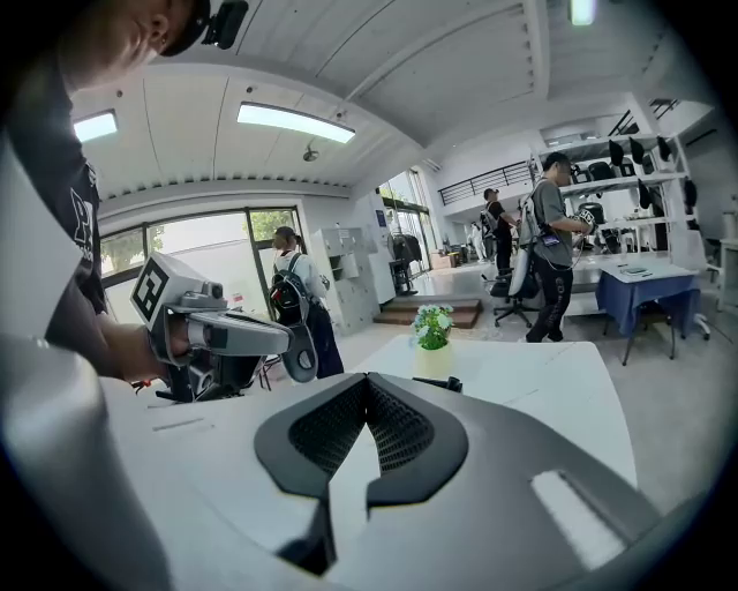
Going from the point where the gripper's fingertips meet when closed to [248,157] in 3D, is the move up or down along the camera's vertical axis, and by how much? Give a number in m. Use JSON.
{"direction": "up", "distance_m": 1.808}

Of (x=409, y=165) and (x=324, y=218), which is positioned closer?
(x=409, y=165)

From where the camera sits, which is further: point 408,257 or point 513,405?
point 408,257

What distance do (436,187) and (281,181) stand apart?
4.732 metres

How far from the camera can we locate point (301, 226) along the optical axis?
310.9 cm

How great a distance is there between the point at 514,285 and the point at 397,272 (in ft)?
9.829

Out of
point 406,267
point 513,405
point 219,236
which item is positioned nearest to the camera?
point 513,405

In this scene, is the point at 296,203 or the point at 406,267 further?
the point at 406,267

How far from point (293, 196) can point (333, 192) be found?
87.2cm

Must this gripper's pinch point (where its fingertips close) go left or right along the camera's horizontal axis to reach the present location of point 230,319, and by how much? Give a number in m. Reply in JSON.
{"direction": "left", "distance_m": 0.141}

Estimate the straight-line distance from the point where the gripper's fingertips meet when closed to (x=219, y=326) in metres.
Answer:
0.140

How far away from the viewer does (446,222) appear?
519.8cm

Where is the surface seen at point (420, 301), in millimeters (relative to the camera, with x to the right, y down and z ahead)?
(916, 228, 3041)

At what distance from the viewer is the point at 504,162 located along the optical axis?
13.897 feet

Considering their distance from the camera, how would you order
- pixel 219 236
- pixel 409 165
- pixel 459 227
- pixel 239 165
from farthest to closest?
1. pixel 459 227
2. pixel 409 165
3. pixel 219 236
4. pixel 239 165

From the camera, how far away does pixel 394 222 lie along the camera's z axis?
466.6 centimetres

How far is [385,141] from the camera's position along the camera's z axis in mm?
2209

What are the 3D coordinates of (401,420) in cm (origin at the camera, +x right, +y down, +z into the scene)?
(1.4, 5.8, 6.5)

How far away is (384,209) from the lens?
4439 millimetres

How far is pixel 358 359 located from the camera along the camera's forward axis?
6.851 feet

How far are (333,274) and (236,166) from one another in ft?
7.266

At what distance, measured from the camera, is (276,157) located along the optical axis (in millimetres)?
1929

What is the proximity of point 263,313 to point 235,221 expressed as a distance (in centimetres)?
163.7

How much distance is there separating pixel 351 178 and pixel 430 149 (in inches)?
65.14

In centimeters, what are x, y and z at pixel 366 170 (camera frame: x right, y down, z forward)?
(-6.4, -232.8, 301.0)

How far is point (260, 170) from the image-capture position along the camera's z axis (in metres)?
2.065

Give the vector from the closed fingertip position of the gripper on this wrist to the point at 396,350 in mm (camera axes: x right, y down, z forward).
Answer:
(107, 175, 516)
